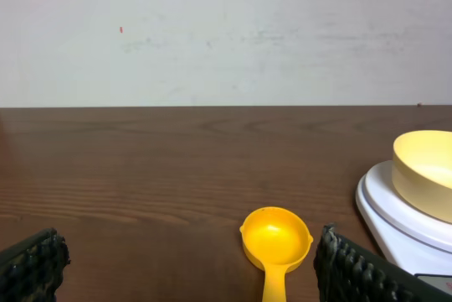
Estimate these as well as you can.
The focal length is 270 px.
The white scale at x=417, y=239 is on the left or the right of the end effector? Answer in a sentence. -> That's right.
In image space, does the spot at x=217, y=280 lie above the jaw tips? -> No.
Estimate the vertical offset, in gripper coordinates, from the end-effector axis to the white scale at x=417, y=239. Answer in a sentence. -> Shift 11.5 centimeters down.
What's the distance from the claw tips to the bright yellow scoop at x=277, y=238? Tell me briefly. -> Something like 21.2 centimeters.
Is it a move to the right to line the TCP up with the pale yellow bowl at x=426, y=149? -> yes
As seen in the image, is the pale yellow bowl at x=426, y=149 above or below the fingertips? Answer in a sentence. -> In the image, the pale yellow bowl at x=426, y=149 is above the fingertips.
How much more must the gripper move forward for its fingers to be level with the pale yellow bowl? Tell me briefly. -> Around 20.8 centimeters forward.
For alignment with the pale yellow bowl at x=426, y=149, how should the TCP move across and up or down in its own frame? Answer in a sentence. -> You'd move 26.8 centimeters right and 6.2 centimeters down.
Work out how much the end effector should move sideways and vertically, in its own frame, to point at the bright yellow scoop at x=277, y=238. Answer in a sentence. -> Shift 8.7 centimeters right and 13.2 centimeters down.
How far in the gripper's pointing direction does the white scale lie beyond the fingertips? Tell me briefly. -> Around 12.2 centimeters to go.
